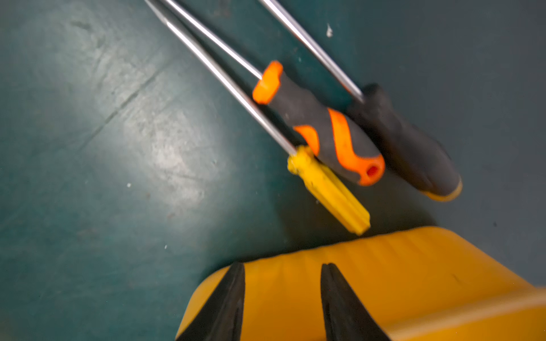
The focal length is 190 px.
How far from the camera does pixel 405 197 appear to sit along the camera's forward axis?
15.6 cm

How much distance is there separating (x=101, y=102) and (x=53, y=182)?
56mm

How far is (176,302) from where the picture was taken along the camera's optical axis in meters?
0.159

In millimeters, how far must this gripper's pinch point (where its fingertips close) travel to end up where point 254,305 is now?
31

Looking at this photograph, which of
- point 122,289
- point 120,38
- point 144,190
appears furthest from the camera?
point 122,289

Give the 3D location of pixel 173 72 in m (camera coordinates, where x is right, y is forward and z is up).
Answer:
(-0.053, 0.101, 0.047)

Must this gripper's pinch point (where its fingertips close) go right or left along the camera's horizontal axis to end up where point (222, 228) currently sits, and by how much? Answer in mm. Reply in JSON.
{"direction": "left", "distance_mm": 43}

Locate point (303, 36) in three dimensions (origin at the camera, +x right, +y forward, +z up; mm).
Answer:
(16, 101, 65)

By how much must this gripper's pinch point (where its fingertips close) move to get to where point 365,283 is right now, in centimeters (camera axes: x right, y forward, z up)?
(4.9, 1.9, -1.3)

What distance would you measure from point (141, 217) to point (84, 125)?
59mm

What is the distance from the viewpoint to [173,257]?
14.2 cm

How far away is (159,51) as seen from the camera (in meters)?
0.097

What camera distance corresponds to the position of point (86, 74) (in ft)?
0.312

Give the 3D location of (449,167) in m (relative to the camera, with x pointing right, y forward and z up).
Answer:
(0.105, 0.114, 0.001)

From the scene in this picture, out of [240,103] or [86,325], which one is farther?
[86,325]

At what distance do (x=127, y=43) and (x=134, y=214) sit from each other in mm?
94

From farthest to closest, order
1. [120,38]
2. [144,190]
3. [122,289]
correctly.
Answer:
[122,289] → [144,190] → [120,38]

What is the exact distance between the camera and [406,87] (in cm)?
12.3

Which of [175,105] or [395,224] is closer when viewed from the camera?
[175,105]

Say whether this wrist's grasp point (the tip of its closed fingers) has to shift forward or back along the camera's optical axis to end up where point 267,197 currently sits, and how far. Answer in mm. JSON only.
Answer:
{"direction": "forward", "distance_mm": 42}

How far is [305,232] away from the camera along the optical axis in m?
0.152

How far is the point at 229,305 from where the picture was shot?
0.228 ft

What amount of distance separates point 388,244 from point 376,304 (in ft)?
0.162

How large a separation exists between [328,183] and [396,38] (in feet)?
0.291

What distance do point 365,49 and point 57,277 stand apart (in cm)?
24.7

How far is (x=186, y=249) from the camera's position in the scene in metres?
0.141

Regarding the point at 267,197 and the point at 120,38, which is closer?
the point at 120,38
